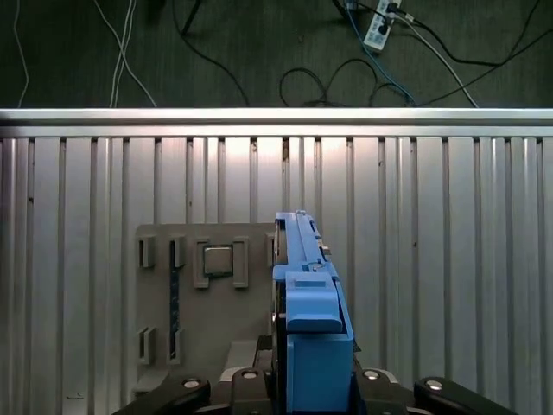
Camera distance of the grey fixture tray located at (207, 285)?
Somewhere near 40.2 cm.
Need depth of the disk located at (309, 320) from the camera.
It's 10.4 cm away.
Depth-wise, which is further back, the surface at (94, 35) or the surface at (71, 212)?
I think the surface at (94, 35).
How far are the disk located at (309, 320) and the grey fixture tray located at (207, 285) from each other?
Close to 31.6 cm.
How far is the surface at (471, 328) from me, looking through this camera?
Approximately 41.8 cm.
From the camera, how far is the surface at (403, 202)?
42.4 cm, roughly.
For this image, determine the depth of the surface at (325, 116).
Close to 42.3 cm.
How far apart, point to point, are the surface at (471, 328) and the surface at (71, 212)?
Approximately 51.3 cm.
